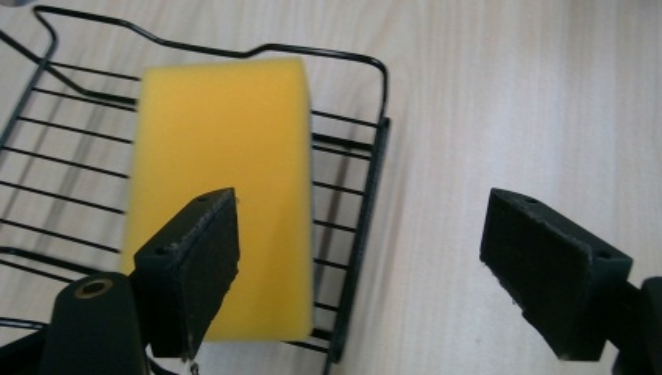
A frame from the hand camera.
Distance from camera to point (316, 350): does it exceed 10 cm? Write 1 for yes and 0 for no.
1
